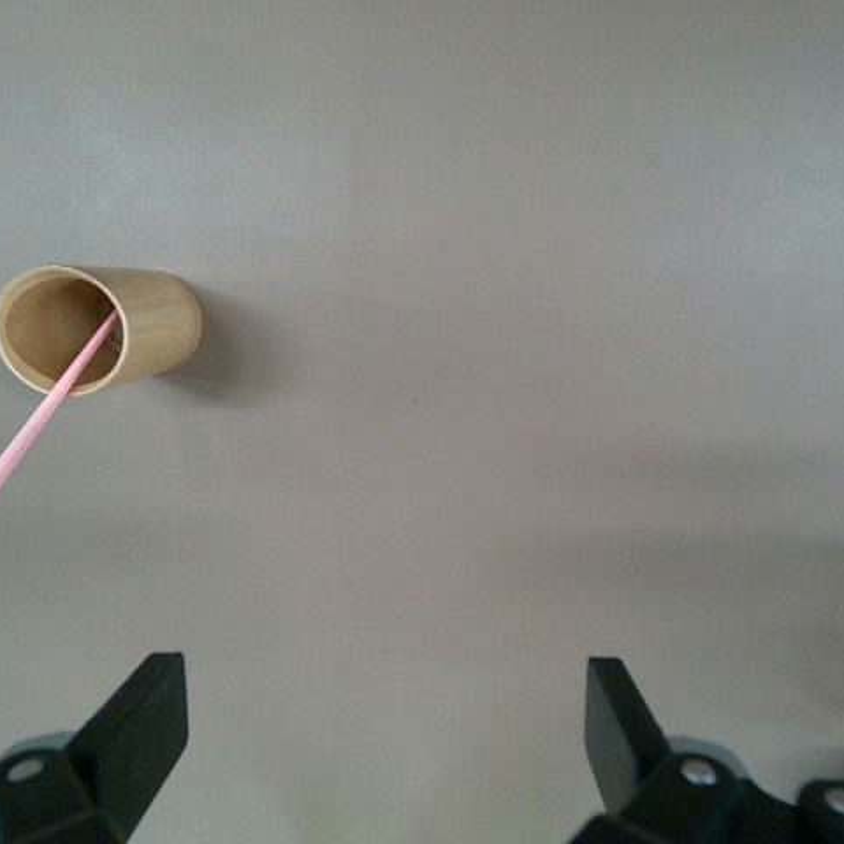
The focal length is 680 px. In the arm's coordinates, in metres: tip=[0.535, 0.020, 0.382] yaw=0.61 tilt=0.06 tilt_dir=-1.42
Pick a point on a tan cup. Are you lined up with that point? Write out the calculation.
Tan cup: at (50, 308)
Spot straight below the gripper: (433, 416)
Error right in the picture: about -0.252 m
Error up in the picture: about 0.090 m
Picture right, in the arm's axes = (cos(yaw), sin(yaw)) = (cos(0.61), sin(0.61)) = (0.820, 0.573)
Picture up, in the arm's axes = (-sin(yaw), cos(yaw)) = (-0.573, 0.820)
Move = error right * picture right + error up * picture up = -0.252 * (0.820, 0.573) + 0.090 * (-0.573, 0.820) = (-0.258, -0.071) m
Target = tip + move = (0.535, 0.020) + (-0.258, -0.071) = (0.277, -0.051) m
Length of the move = sqrt((-0.258)^2 + (-0.071)^2) = 0.268 m
Lined up (within 0.02 m)? 0.268 >= 0.02, so no
